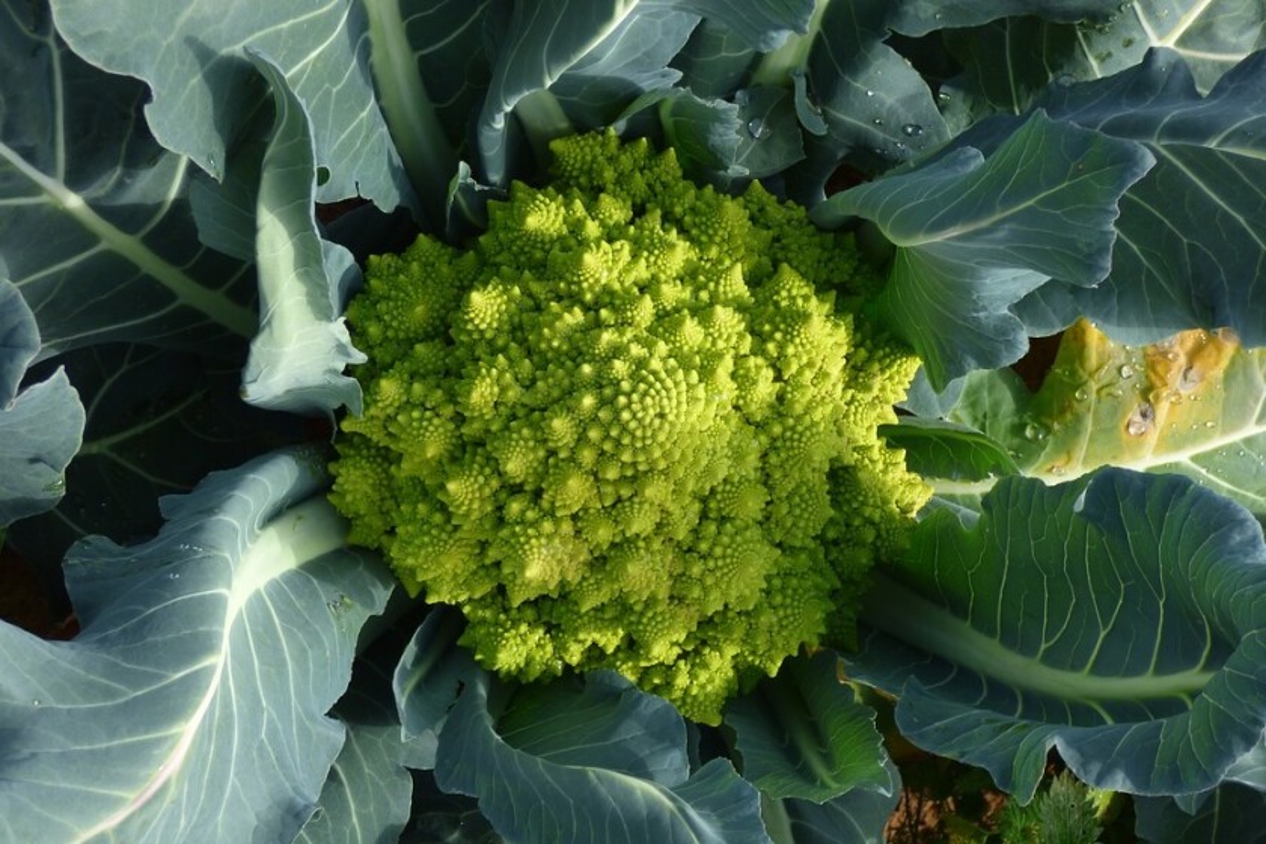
The real-world width of the green floret at (630, 428) is close to 177 millimeters.
Straight-line distance, the green floret at (630, 428) to the outer leaf at (296, 279): 103 millimeters.
